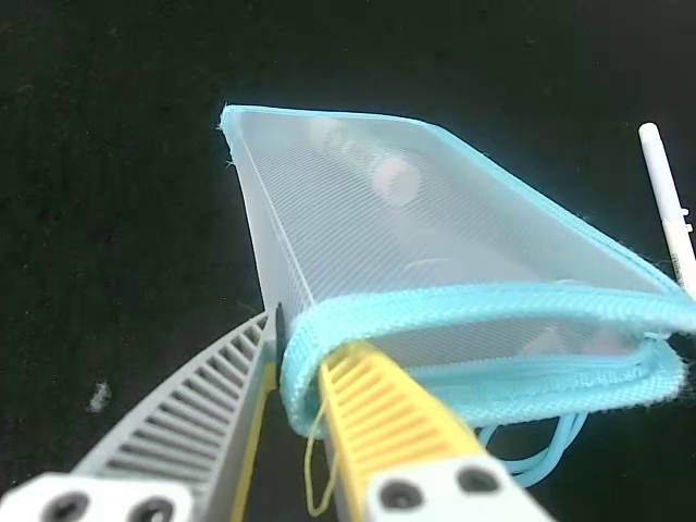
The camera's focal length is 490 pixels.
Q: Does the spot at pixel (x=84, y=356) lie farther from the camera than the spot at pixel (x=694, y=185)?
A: no
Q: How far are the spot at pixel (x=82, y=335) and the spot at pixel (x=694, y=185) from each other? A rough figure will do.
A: 16in
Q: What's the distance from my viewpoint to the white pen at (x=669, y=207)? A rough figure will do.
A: 13in
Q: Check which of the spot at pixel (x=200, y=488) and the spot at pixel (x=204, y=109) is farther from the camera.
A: the spot at pixel (x=204, y=109)
